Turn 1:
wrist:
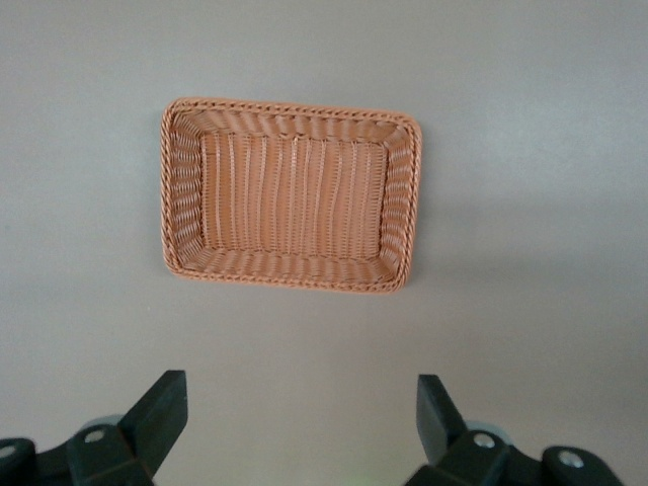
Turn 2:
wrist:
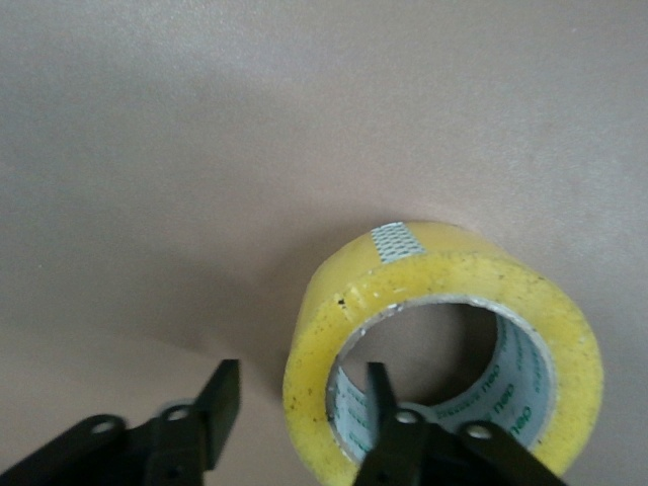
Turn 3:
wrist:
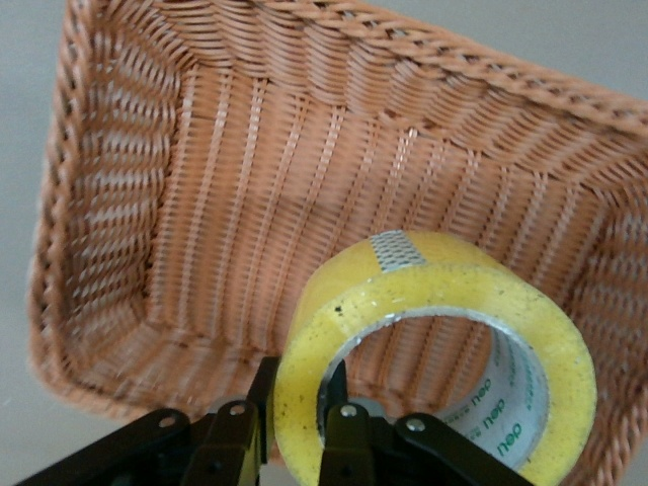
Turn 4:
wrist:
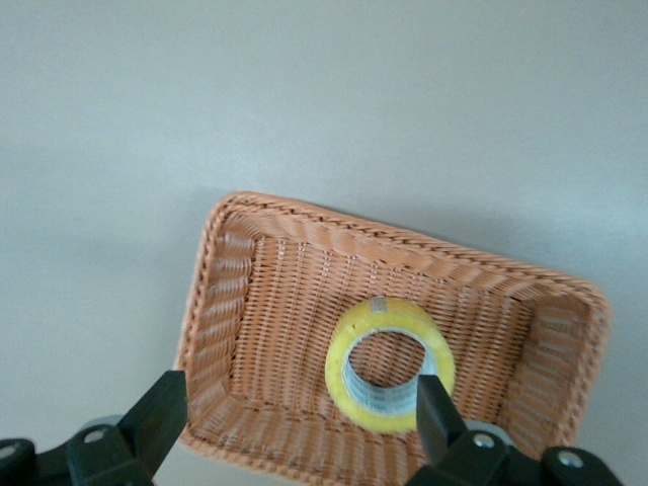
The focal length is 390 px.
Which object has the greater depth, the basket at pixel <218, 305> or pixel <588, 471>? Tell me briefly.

The basket at pixel <218, 305> lies farther out.

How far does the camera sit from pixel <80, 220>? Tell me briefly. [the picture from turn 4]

I'd say 40.1 cm.

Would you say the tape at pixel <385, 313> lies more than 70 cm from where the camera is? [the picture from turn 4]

No.

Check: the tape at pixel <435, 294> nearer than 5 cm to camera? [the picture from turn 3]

No.

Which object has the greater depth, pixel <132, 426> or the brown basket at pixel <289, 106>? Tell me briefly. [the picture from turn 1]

The brown basket at pixel <289, 106> is the farther one.

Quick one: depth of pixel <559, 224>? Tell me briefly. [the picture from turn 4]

The camera is 36.9 cm from pixel <559, 224>.

